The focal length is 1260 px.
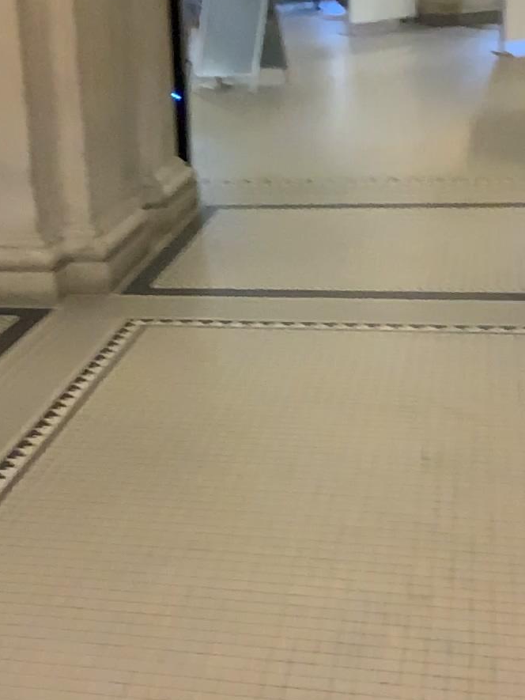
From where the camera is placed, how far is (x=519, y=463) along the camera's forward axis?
11.5ft

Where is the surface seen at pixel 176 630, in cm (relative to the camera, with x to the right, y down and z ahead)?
(-18, 59, 272)

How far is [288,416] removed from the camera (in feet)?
12.6

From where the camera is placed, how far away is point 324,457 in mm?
3559

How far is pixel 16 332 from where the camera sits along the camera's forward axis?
4.68 meters

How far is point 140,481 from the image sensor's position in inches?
135

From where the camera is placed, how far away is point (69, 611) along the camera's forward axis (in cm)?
279

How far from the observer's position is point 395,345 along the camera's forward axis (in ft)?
14.6

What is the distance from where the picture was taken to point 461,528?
3148 mm

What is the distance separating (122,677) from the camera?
2555mm
